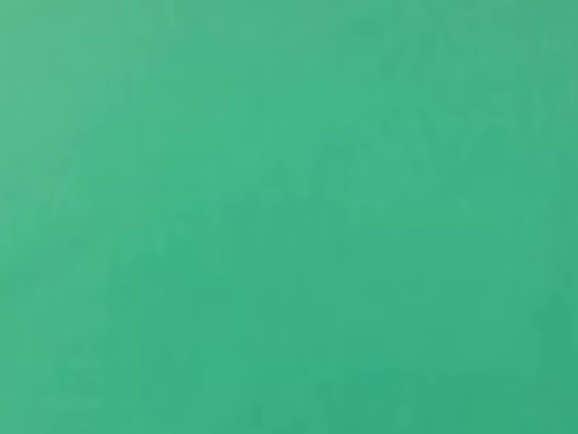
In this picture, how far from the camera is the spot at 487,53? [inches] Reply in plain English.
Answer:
The depth of the spot at 487,53 is 18.2 inches.
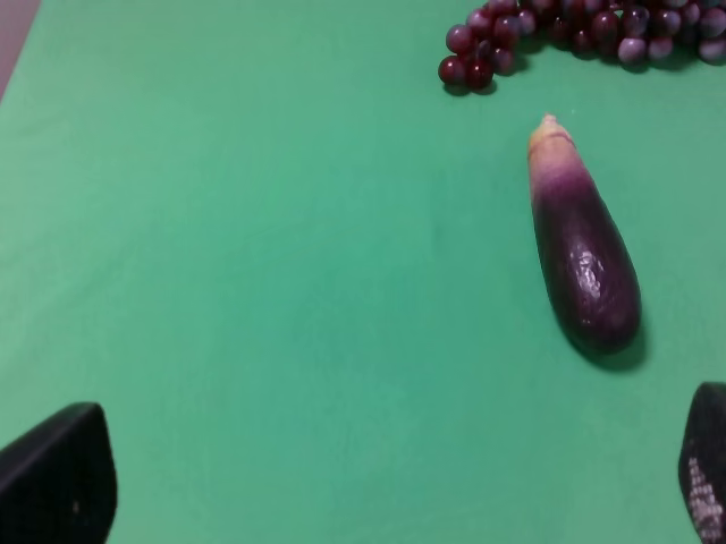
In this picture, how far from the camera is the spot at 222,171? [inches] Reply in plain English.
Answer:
The depth of the spot at 222,171 is 16.9 inches.
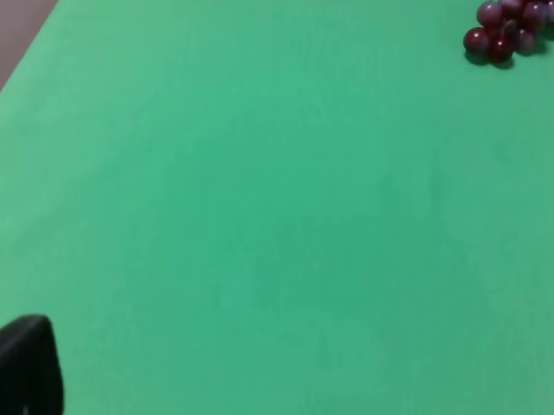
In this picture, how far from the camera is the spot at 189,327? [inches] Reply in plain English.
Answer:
The depth of the spot at 189,327 is 13.8 inches.
